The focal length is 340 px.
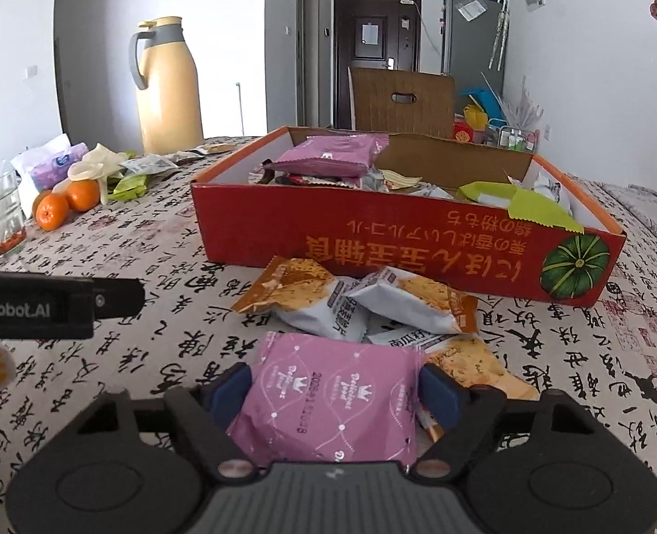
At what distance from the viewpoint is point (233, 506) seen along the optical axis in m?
0.043

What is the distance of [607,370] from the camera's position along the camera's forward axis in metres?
0.158

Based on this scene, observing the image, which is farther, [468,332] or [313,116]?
[313,116]

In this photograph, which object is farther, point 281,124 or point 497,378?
point 281,124

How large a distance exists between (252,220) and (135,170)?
32.7 cm

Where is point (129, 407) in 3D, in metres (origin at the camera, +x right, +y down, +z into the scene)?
(-0.052, 0.035, 0.071)

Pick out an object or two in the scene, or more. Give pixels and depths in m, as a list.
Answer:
- lime-green wrapper [539,211]: 0.184 m
- pink snack packet [330,410]: 0.116 m

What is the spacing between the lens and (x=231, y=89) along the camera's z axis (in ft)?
8.301

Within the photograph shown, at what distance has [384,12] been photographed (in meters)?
3.560

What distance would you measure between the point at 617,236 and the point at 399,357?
7.52 inches

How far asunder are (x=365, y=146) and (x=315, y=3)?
4.261 metres

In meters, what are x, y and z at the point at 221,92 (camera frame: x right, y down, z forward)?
(-0.935, -1.532, 2.553)

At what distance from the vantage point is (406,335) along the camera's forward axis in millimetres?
185

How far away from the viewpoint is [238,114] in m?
2.642

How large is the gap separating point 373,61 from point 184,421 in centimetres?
492.3

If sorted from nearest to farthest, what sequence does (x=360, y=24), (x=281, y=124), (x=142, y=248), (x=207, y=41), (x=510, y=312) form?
(x=510, y=312), (x=142, y=248), (x=207, y=41), (x=281, y=124), (x=360, y=24)

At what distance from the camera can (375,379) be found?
12.5 cm

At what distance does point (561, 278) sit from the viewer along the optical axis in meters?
0.204
